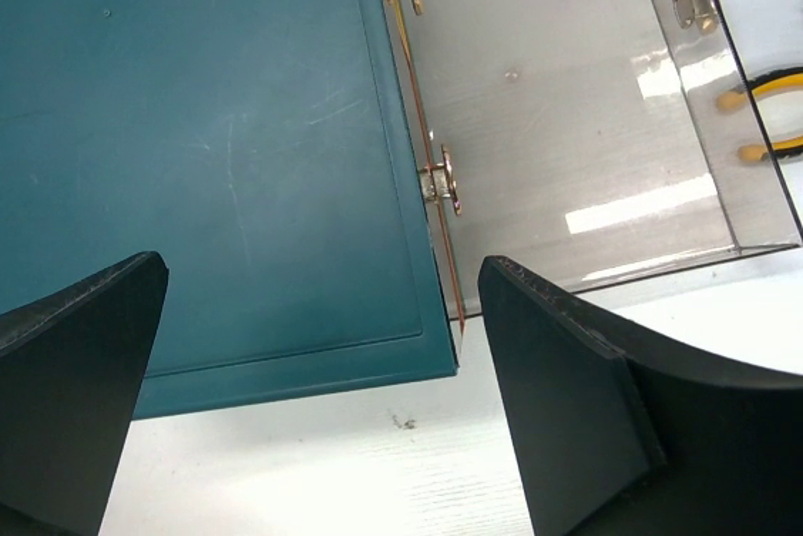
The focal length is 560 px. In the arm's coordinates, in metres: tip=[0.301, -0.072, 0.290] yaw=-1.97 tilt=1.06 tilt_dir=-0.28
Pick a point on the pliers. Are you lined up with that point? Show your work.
Pliers: at (738, 97)
Going straight down, the gripper lands at: (353, 272)
Error right in the image ~ 0.225 m
Error up in the image ~ 0.124 m
Image right, in the arm's axes = (cos(yaw), sin(yaw)) = (cos(-1.97), sin(-1.97)) = (-0.389, -0.921)
Image up, in the arm's axes = (-sin(yaw), cos(yaw)) = (0.921, -0.389)
Move = error right * image right + error up * image up = 0.225 * (-0.389, -0.921) + 0.124 * (0.921, -0.389) = (0.027, -0.255) m
Target = tip + move = (0.301, -0.072) + (0.027, -0.255) = (0.328, -0.327) m
Distance to move = sqrt(0.027**2 + (-0.255)**2) = 0.256 m
Lined up (within 0.02 m)? 0.256 >= 0.02, so no
